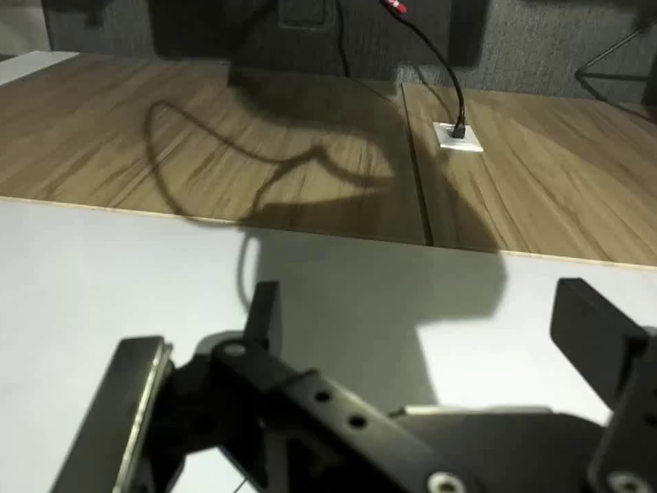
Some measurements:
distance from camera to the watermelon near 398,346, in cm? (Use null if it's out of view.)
null

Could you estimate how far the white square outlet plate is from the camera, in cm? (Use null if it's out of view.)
around 98.1 cm

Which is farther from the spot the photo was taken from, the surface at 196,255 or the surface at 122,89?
the surface at 122,89

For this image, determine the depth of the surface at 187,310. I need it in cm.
around 50.7 cm

